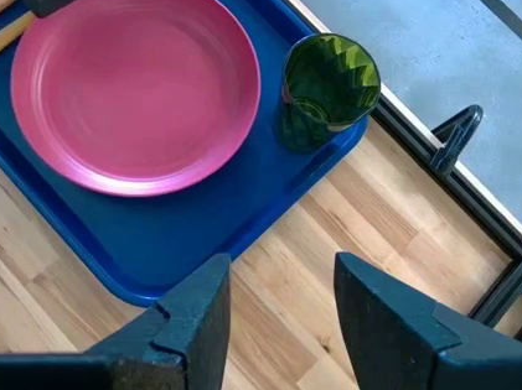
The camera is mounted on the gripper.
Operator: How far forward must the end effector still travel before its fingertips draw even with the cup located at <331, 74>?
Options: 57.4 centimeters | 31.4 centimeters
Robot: 31.4 centimeters
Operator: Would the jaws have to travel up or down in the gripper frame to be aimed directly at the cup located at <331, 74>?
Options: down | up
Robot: up
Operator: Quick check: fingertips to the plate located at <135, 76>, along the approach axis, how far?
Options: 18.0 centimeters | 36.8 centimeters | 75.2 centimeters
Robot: 36.8 centimeters
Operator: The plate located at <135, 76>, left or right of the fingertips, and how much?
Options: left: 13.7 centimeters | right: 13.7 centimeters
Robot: left: 13.7 centimeters
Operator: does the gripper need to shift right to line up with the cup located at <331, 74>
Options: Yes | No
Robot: Yes
